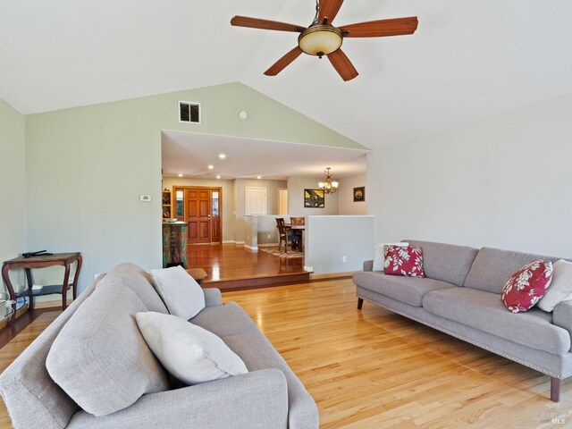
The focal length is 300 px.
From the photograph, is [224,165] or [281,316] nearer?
[281,316]

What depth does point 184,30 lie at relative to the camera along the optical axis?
3.09 metres

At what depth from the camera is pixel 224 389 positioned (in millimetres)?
1136

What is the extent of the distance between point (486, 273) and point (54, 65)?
473 cm

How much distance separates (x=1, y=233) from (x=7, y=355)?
138cm

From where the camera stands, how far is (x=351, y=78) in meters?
2.85

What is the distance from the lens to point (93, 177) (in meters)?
4.12

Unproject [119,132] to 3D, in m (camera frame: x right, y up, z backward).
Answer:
(-2.33, 1.14, -4.21)

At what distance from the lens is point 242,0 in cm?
290

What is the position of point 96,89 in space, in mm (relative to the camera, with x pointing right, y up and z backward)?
(-2335, 1540, -3729)

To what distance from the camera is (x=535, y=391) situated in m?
2.12

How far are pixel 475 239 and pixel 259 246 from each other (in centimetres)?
639

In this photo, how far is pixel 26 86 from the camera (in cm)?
322

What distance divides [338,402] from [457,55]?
3.36 metres

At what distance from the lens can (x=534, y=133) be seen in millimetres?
3396

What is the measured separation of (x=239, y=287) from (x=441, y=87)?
13.1ft

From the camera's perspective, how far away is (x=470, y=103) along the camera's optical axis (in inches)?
145

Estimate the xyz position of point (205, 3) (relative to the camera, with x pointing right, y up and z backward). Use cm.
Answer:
(-75, 195, -278)

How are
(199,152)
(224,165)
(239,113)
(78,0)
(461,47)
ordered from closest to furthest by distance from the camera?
(78,0), (461,47), (239,113), (199,152), (224,165)

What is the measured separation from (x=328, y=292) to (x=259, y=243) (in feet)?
16.6

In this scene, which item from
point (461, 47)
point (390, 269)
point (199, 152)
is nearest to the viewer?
point (461, 47)

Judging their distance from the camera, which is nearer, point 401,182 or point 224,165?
point 401,182

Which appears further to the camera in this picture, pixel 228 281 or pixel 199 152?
pixel 199 152
